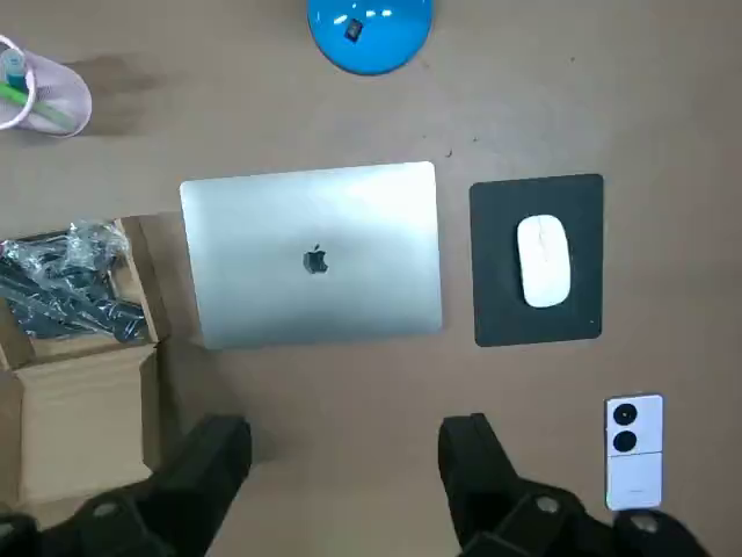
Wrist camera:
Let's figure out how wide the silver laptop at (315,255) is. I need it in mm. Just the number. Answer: 209
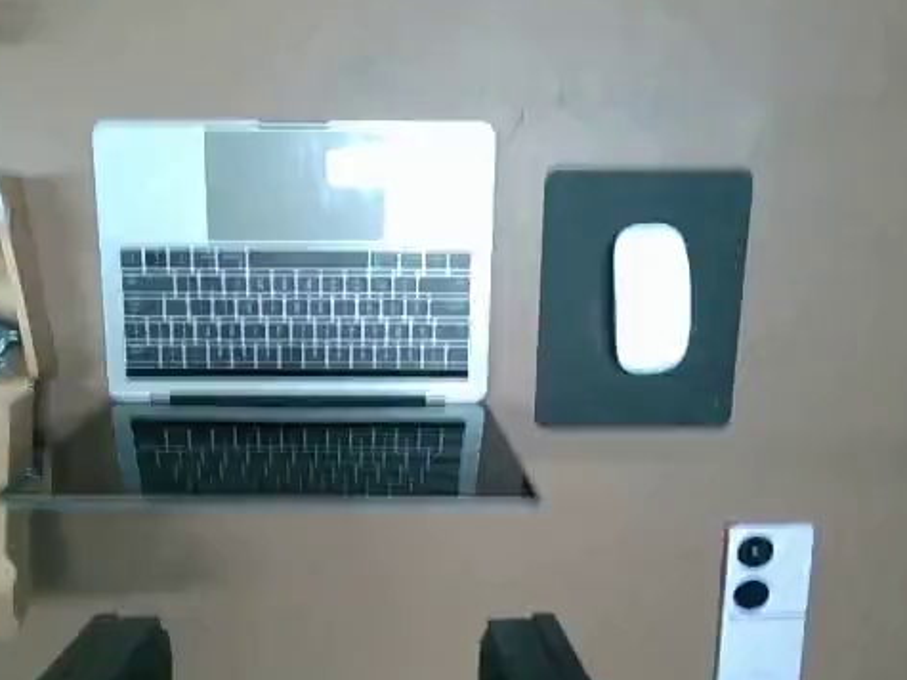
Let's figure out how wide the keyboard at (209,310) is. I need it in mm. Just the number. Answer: 98
